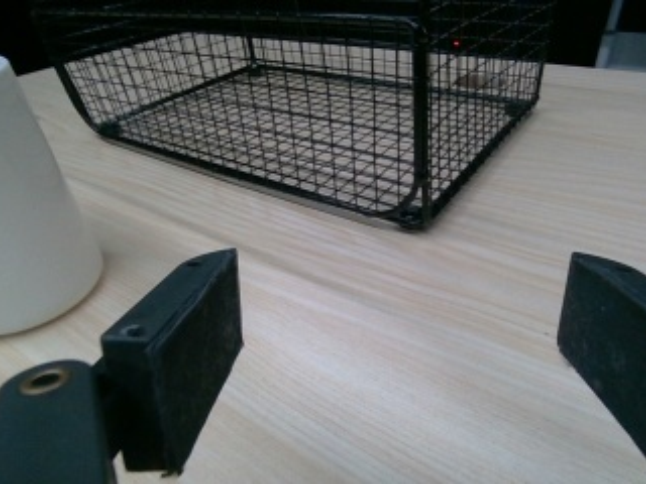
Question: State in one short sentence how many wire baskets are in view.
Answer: There is one wire basket in view.

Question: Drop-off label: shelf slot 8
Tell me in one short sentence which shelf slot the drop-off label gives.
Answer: The drop-off label gives shelf slot 8.

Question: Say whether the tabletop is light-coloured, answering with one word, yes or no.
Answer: Yes

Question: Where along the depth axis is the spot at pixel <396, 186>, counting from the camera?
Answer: The camera sees the spot at pixel <396, 186> at a depth of 273 millimeters.

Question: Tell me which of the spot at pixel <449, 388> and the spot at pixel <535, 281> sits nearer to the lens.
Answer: In the depth comparison of the spot at pixel <449, 388> and the spot at pixel <535, 281>, the closer one is the spot at pixel <449, 388>.

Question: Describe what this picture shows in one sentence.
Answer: A black wire mesh basket and a white, cup-like object sit on a light wood-grain surface, with two dark gripper fingers in the foreground.

